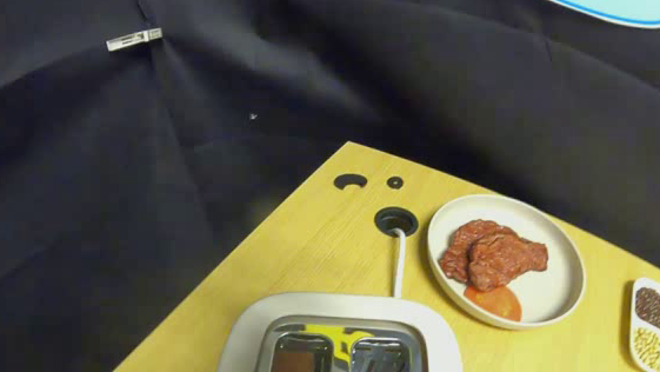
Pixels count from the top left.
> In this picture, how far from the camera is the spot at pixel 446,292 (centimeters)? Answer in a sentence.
Relative to the camera, the spot at pixel 446,292 sits at a depth of 37.3 centimetres.
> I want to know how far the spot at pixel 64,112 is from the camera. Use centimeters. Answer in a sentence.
The spot at pixel 64,112 lies at roughly 51.9 centimetres from the camera.
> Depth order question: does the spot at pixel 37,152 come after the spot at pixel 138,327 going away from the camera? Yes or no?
no
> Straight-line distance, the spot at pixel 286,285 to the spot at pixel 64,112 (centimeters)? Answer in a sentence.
The distance from the spot at pixel 286,285 to the spot at pixel 64,112 is 49.2 centimetres.
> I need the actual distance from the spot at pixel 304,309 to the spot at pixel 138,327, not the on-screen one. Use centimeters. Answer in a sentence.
The actual distance between the spot at pixel 304,309 and the spot at pixel 138,327 is close to 69.9 centimetres.
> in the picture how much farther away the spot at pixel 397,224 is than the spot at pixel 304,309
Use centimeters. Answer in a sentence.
Compared with the spot at pixel 304,309, the spot at pixel 397,224 is farther from the lens by 28.4 centimetres.
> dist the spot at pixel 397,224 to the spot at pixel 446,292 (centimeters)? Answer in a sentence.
Between the spot at pixel 397,224 and the spot at pixel 446,292, the distance is 12.5 centimetres.
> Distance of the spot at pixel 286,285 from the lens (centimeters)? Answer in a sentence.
Along the camera's viewing axis, the spot at pixel 286,285 is 38.7 centimetres out.
